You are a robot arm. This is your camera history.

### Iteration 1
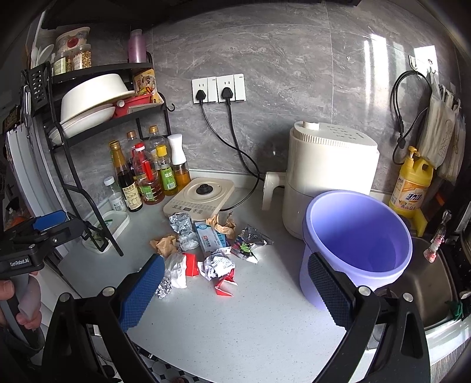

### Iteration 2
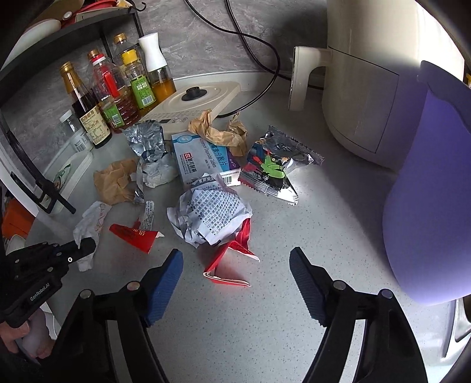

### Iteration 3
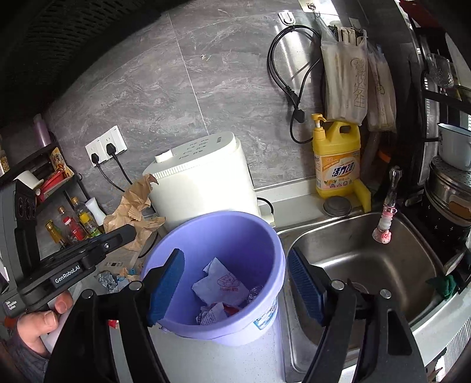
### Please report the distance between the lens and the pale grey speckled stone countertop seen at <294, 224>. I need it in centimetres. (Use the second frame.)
Roughly 16.8 centimetres.

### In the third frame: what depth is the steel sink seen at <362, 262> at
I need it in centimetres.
It's about 43.0 centimetres away.

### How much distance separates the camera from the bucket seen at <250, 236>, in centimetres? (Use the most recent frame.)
27.2 centimetres or so.

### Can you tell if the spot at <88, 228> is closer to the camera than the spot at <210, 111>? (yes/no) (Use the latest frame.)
no

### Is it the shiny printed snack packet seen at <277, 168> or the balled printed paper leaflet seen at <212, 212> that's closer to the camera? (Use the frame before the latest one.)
Going with the balled printed paper leaflet.

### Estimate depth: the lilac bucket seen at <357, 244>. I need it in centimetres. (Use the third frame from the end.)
The depth is 31.0 centimetres.

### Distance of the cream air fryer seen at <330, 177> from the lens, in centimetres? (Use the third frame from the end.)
I'd say 30.4 centimetres.

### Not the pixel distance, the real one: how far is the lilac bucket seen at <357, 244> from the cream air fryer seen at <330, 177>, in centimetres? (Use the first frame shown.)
approx 15.9 centimetres

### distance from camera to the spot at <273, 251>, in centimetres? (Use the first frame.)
40.5 centimetres.

